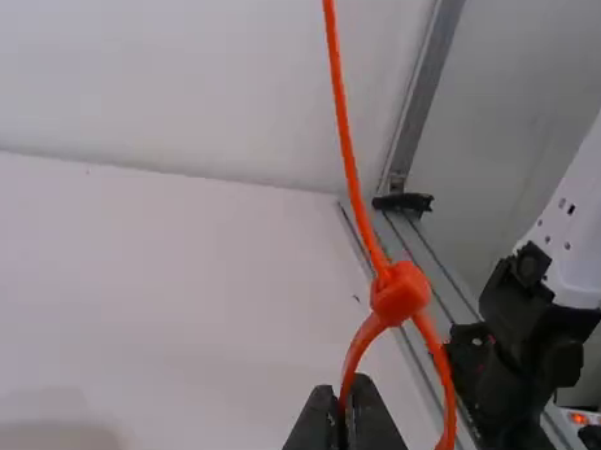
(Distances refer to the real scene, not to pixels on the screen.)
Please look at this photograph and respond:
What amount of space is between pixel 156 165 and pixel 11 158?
0.704 ft

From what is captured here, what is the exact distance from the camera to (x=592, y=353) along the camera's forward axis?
1315 millimetres

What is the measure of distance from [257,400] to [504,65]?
0.742 metres

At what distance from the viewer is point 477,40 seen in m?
0.866

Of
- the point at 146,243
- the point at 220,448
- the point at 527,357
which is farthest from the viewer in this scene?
the point at 146,243

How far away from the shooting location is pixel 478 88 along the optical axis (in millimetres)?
913

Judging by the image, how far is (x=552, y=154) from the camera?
1009 mm

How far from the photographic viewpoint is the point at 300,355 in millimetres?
550

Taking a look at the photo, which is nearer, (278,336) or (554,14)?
(278,336)

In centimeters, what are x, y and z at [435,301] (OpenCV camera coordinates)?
(17.5, 9.9, 64.4)

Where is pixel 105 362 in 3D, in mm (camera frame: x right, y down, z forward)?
(-182, 129, 490)

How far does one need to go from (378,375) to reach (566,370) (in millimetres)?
209

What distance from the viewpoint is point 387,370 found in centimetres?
55.4

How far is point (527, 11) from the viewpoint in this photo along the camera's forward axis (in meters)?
0.849

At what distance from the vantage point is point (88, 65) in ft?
2.624

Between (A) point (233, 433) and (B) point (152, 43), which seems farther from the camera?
(B) point (152, 43)

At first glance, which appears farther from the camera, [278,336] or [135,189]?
[135,189]

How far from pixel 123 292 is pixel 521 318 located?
0.422 m

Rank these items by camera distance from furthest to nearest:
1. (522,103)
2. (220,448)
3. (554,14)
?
1. (522,103)
2. (554,14)
3. (220,448)

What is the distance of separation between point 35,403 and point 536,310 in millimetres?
384

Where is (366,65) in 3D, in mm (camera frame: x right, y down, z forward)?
(113, -271, 854)

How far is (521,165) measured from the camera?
3.323 feet

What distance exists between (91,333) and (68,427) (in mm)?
148
